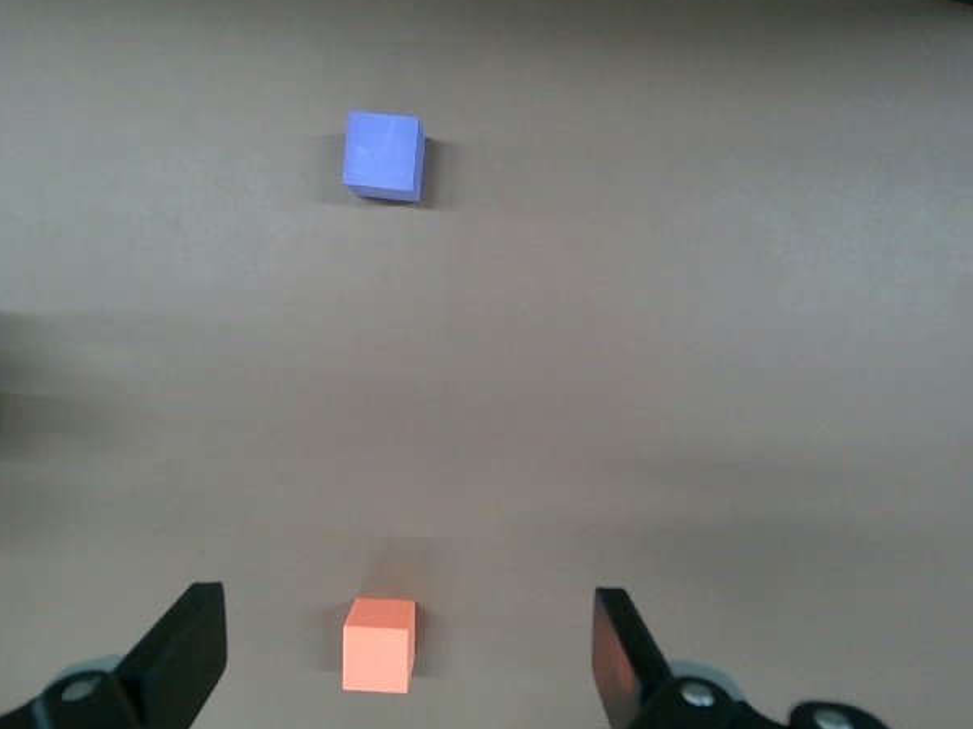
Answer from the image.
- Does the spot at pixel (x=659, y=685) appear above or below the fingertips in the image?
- The spot at pixel (x=659, y=685) appears below the fingertips in the image.
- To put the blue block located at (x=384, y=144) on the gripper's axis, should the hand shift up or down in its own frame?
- You'd move up.
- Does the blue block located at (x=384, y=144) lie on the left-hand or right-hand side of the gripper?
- From what I can see, left.
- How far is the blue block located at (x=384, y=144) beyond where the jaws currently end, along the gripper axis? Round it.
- Roughly 39 centimetres.
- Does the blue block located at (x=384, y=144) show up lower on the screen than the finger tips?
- No.
